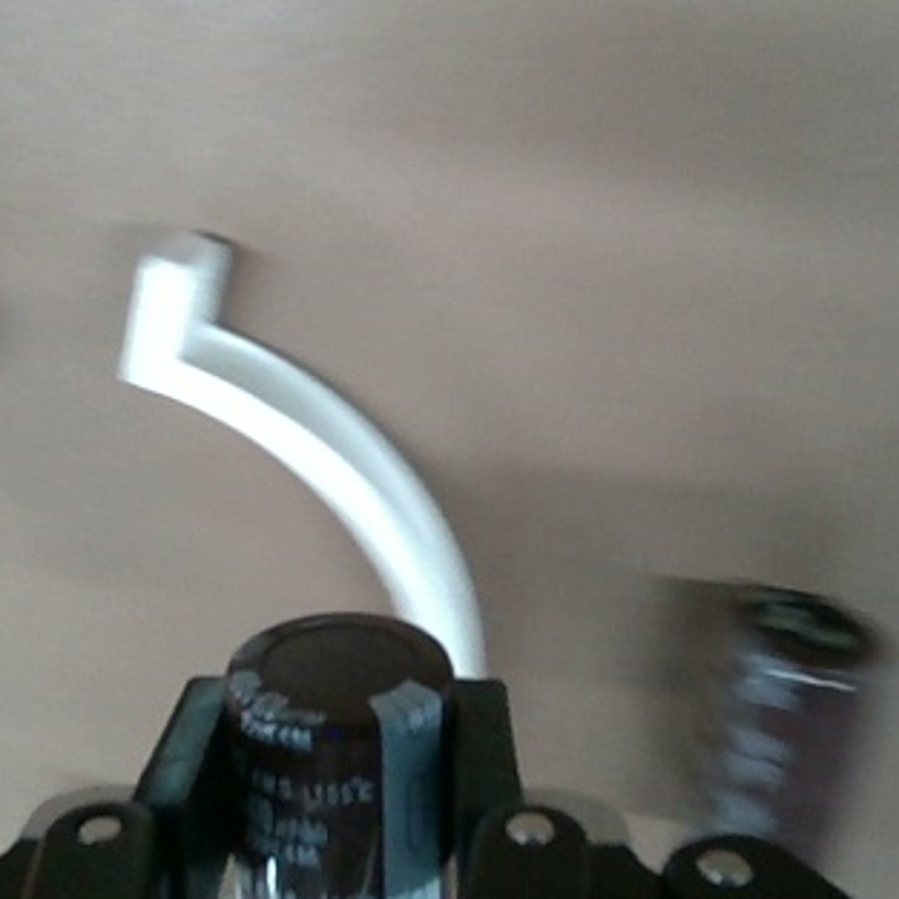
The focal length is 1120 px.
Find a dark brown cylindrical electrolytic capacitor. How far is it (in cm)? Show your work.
Pixel: (788, 690)
Edges: (714, 704), (854, 739)
Apparent size = sqrt((854 - 714)^2 + (739 - 704)^2) = 144 px
Physical size ≈ 2.7 cm
Depth = focal length * physical size / apparent size = 1120 * 2.7 / 144 = 21.0 cm
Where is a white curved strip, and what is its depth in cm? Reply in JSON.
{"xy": [182, 354], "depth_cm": 21.2}
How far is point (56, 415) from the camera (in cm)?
24.2
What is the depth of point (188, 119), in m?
0.221
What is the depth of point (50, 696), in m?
0.264
